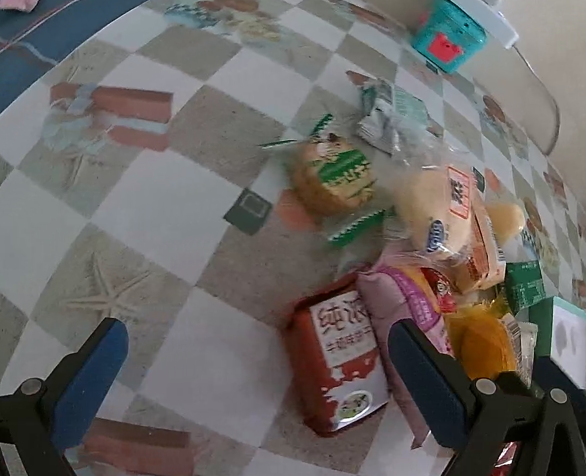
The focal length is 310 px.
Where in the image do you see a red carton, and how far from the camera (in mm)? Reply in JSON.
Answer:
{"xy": [338, 370], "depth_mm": 132}

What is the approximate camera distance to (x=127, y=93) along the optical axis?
166 mm

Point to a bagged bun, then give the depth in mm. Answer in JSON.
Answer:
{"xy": [438, 209], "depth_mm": 165}

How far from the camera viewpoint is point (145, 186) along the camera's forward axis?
152 mm

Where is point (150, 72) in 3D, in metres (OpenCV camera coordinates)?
(-0.097, -0.118, 0.177)

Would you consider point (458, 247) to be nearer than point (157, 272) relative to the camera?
No

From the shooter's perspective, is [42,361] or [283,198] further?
[283,198]

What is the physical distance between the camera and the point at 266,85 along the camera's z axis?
208 mm

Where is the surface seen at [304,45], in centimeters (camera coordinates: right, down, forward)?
(1.6, -17.7, 24.4)

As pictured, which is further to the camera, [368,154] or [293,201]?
[368,154]

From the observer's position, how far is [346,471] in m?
0.14

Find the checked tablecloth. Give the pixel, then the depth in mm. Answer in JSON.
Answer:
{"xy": [208, 119], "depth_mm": 180}

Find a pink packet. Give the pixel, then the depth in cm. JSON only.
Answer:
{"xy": [398, 305], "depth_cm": 14.0}

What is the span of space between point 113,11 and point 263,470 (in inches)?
14.30

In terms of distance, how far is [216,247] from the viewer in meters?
0.16

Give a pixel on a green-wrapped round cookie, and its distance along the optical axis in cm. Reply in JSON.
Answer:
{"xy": [333, 179], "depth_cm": 17.0}

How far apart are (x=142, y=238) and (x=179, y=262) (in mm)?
23

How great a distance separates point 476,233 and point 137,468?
25.6 centimetres

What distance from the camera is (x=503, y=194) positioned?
0.944 ft

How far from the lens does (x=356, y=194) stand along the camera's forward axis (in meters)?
0.17

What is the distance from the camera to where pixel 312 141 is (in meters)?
0.17

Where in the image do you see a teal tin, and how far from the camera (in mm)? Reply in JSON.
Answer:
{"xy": [451, 29], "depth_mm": 282}

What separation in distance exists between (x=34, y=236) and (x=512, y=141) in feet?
1.78
